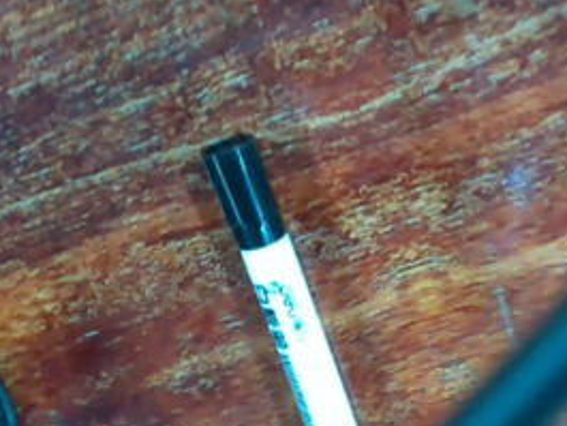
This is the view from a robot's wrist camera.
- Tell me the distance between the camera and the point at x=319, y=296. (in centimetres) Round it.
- Looks like 30 cm.
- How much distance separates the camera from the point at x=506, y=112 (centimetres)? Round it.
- Estimated at 27 cm.
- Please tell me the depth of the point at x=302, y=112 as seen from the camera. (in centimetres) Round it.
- Maybe 28 cm.
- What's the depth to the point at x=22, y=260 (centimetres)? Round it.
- The depth is 31 cm.
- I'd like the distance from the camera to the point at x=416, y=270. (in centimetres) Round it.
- It's roughly 29 cm from the lens.
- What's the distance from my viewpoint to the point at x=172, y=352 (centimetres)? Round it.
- I'd estimate 31 cm.
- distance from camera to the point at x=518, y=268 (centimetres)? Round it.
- It's 29 cm away.
